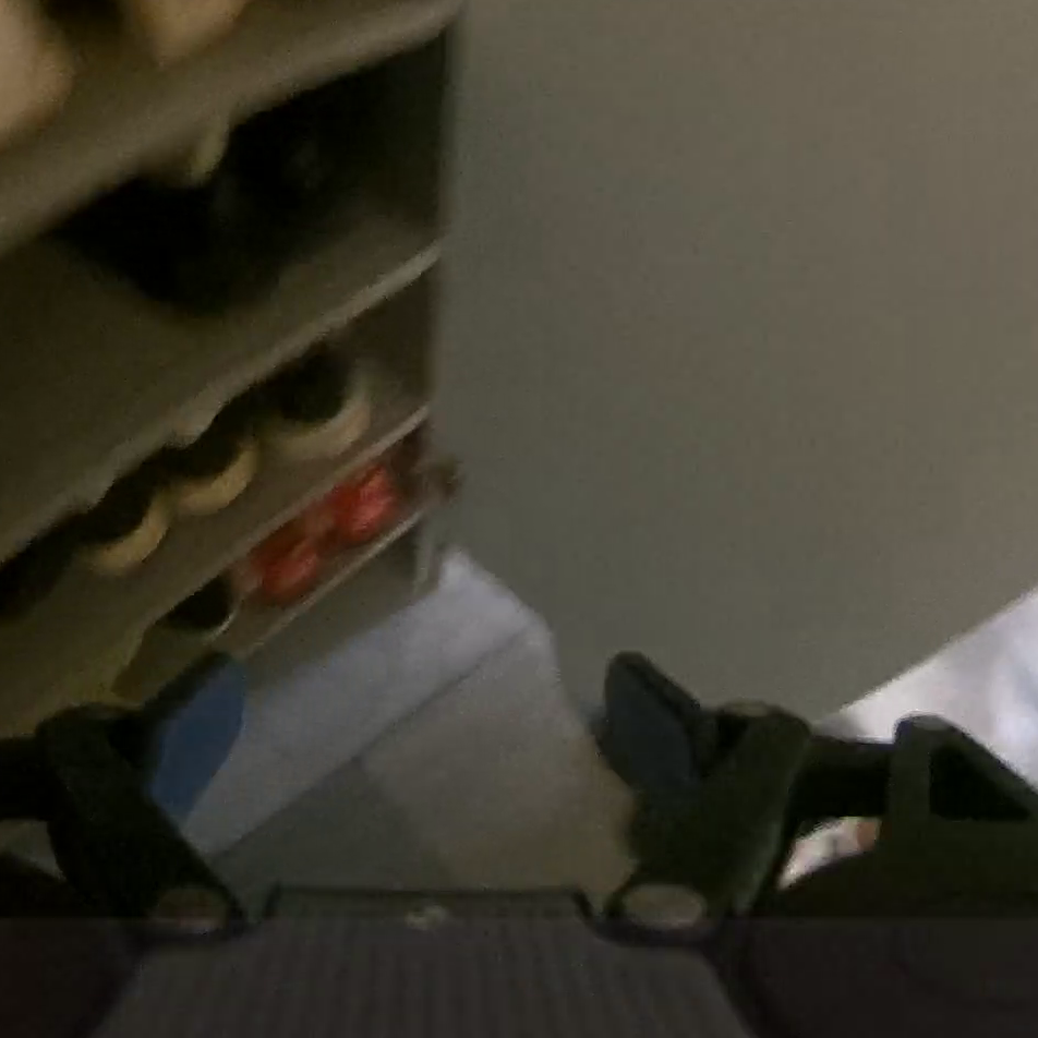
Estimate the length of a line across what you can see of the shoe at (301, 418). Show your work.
Physical size ~ 8.3 cm
Edge pixels: (268, 441), (364, 378)
Apparent size = sqrt((364 - 268)**2 + (441 - 378)**2) = 115 px
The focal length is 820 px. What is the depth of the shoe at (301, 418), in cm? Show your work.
Depth = focal length * physical size / apparent size = 820 * 8.3 / 115 = 59.2 cm
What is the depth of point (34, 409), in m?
0.401
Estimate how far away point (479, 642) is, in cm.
91.3
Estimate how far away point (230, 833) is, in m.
0.778
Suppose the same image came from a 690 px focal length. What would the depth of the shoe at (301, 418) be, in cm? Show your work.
Depth = focal length * physical size / apparent size = 690 * 8.3 / 115 = 49.8 cm
